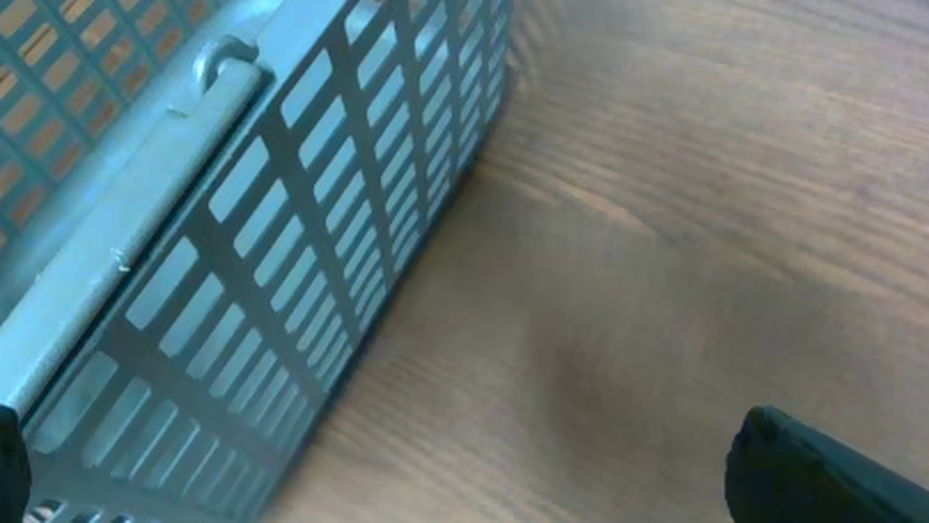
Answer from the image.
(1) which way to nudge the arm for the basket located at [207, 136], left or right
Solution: Relative to the gripper, the basket located at [207, 136] is on the left.
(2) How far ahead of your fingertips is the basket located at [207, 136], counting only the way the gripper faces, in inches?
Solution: Moving straight along its axis, the tool tip reaches the level of the basket located at [207, 136] after 3.2 inches.
